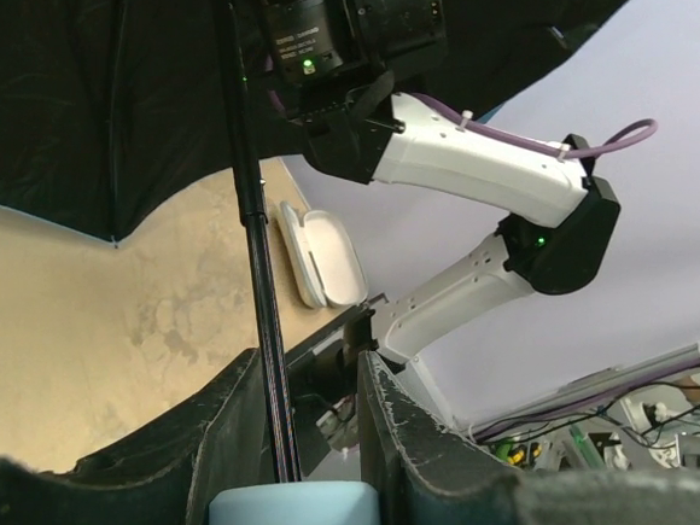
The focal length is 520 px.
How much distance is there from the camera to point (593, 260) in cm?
45.5

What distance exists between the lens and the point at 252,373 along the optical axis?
120 mm

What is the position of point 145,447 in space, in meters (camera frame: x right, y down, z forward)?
(-0.031, 0.028, 0.077)

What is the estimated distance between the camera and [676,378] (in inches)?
30.17

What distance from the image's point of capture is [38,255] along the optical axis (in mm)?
514

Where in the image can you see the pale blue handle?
(295, 524)

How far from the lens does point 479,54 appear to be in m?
0.401

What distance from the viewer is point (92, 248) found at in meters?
0.565

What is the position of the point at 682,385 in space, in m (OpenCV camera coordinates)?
(0.489, 0.181, 0.767)

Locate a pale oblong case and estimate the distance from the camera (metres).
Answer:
(325, 255), 0.888 metres

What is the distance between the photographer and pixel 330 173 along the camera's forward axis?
0.398 meters

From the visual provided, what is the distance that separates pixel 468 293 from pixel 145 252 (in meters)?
0.379

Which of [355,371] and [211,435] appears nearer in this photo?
[211,435]

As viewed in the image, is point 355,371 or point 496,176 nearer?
point 496,176

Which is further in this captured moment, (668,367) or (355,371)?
(668,367)

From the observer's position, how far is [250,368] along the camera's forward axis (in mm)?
120

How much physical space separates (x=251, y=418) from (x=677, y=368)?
2.717 ft

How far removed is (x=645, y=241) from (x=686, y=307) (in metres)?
0.112

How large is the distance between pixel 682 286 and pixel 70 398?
31.38 inches
